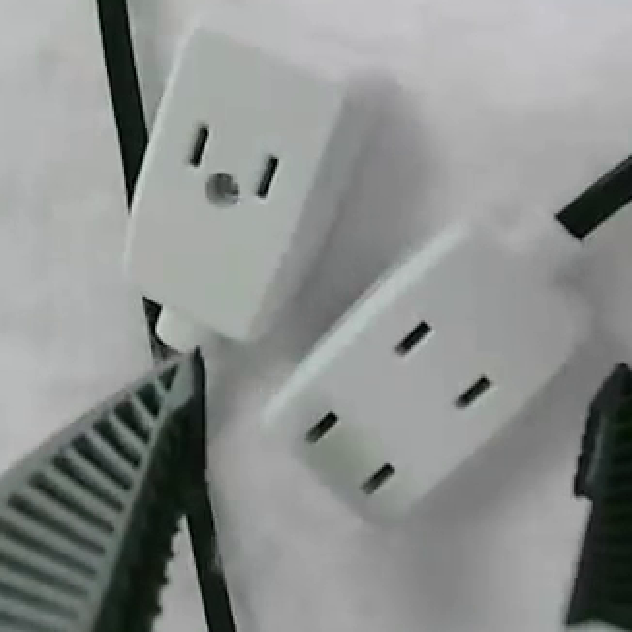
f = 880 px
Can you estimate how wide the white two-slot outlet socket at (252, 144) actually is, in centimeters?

Something like 3.1 centimeters.

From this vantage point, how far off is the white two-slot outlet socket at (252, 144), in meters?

It's roughly 0.130 meters from the lens.

